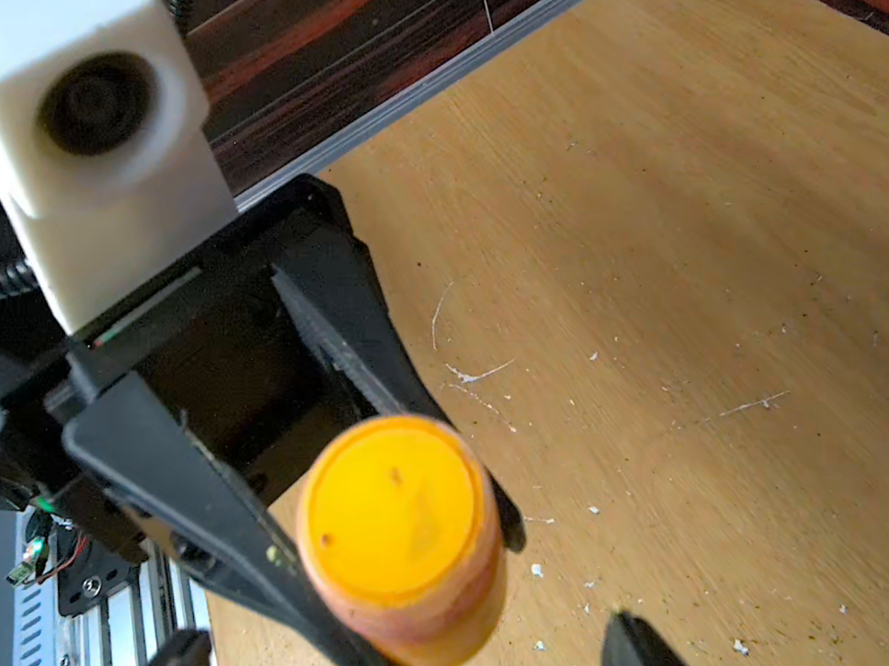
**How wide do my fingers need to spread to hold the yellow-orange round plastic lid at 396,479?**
Approx. 31 mm.

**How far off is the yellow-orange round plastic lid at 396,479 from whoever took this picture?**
Approx. 107 mm.

